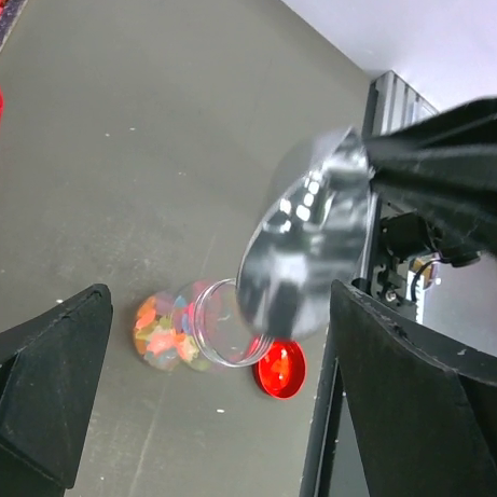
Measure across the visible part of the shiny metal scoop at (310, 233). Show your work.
Real span ≈ 9.5 cm
Edges: (272, 337), (350, 129)
Apparent span = √((350 - 272)² + (337 - 129)²) = 222 px
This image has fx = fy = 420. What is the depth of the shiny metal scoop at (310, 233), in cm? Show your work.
Depth = focal length · real span / apparent span = 420 · 9.5 / 222 = 18.0 cm
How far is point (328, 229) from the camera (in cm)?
19.3
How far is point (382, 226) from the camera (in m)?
0.587
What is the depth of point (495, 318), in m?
0.697
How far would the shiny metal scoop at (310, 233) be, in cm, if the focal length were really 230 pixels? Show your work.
Depth = focal length · real span / apparent span = 230 · 9.5 / 222 = 9.8 cm
